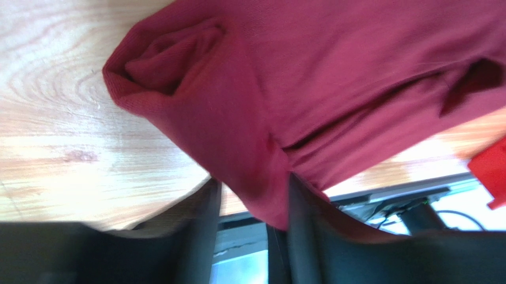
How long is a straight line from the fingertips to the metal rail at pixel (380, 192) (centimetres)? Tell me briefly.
Roughly 32.0 centimeters.

